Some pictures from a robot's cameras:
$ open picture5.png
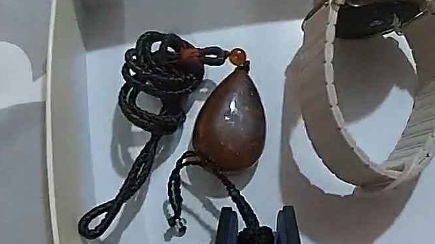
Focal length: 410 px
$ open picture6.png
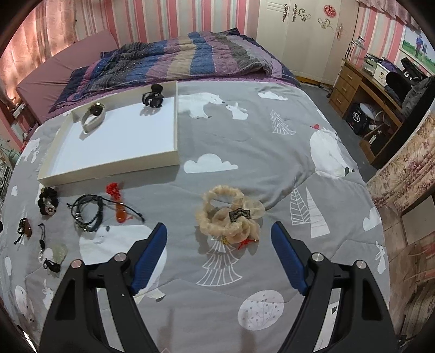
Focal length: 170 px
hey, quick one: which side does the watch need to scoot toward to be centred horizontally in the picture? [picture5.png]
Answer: left
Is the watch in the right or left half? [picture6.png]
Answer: left
